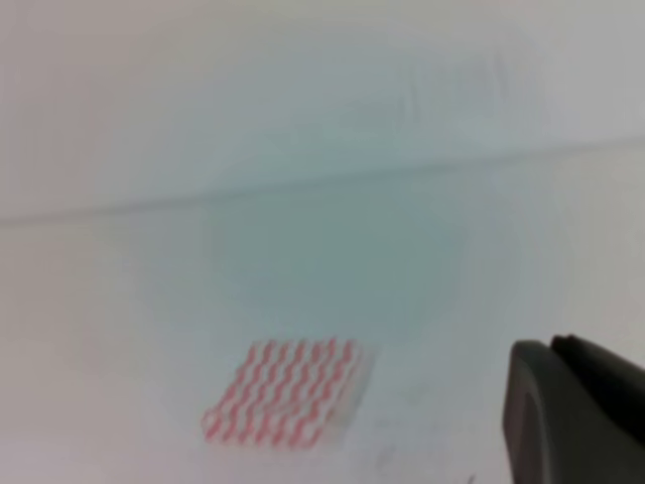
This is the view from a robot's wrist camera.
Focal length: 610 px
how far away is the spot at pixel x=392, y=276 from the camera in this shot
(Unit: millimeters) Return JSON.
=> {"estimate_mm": 569}
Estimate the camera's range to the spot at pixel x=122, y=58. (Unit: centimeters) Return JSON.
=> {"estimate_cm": 74.6}
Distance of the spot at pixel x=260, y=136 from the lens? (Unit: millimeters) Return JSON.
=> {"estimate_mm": 763}
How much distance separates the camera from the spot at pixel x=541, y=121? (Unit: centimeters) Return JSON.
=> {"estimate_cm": 66.8}
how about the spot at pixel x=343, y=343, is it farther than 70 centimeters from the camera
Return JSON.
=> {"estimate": false}
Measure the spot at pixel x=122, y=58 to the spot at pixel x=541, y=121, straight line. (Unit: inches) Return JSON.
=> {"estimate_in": 19.4}
